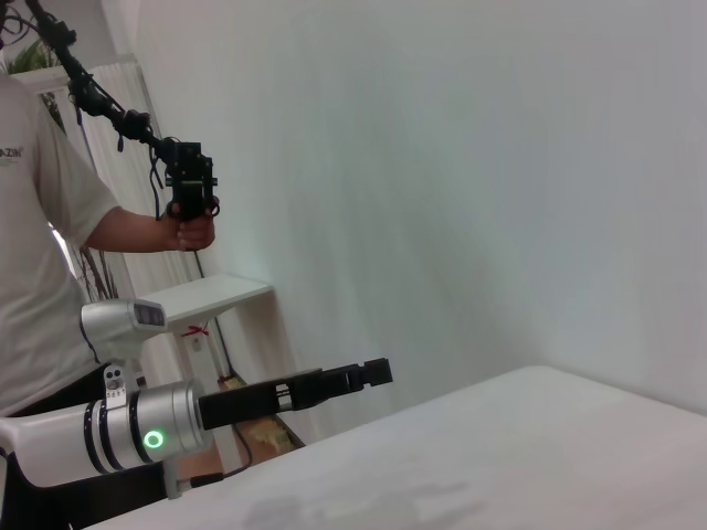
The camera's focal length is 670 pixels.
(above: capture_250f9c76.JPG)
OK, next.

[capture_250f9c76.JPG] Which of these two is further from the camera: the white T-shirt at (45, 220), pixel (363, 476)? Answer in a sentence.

Comparing pixel (363, 476) and the white T-shirt at (45, 220), the more distant object is the white T-shirt at (45, 220).

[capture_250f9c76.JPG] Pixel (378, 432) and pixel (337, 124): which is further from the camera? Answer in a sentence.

Of pixel (378, 432) and pixel (337, 124), the one farther from the camera is pixel (337, 124).

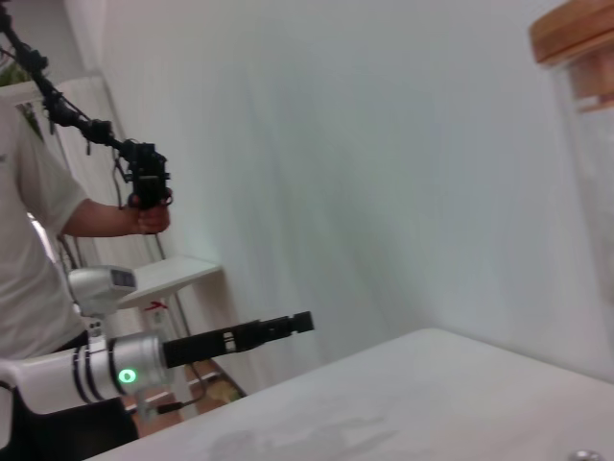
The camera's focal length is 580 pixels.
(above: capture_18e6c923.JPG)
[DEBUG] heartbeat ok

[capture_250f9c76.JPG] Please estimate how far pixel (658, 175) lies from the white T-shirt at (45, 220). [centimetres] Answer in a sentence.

A straight line from pixel (658, 175) to the white T-shirt at (45, 220) would be 97.2 cm long.

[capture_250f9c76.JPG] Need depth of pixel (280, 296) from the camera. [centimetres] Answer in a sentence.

By my estimate, pixel (280, 296) is 191.2 cm from the camera.

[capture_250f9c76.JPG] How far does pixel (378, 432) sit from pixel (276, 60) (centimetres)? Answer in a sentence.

The direct distance between pixel (276, 60) and pixel (378, 432) works out to 90.3 cm.

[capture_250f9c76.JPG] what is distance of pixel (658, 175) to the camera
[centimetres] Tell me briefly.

The distance from the camera to pixel (658, 175) is 63.5 cm.

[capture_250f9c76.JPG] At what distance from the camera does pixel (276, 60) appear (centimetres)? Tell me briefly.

Pixel (276, 60) lies at roughly 143.4 cm from the camera.

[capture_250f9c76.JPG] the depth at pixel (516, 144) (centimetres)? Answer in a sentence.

The estimated depth of pixel (516, 144) from the camera is 80.6 cm.

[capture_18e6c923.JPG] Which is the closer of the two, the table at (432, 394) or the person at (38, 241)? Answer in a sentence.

When the table at (432, 394) and the person at (38, 241) are compared by distance to the camera, the closer is the table.

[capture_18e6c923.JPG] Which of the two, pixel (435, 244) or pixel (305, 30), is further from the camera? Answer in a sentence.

As for pixel (435, 244) and pixel (305, 30), the farther away is pixel (305, 30).

